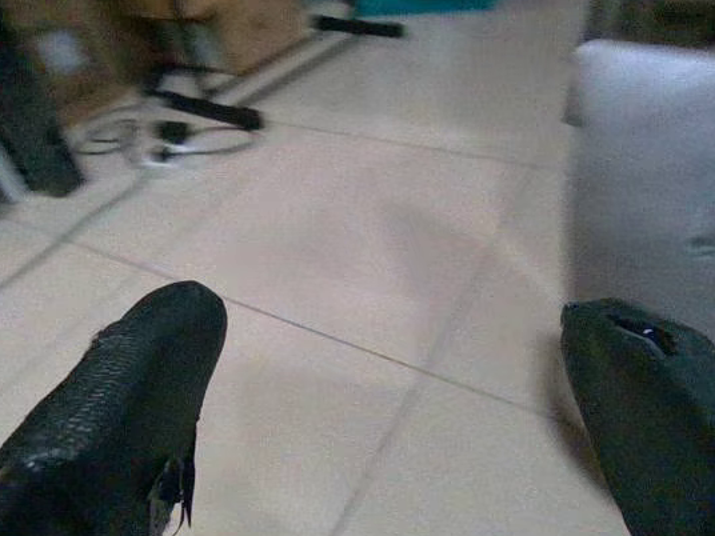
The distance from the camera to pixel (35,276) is 0.981 m.
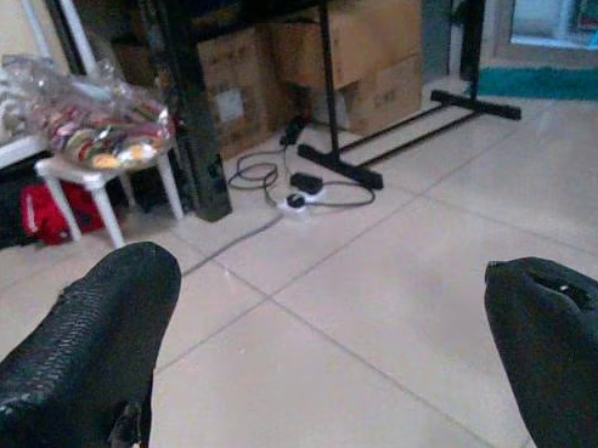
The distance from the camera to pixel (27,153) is 1.281 m.
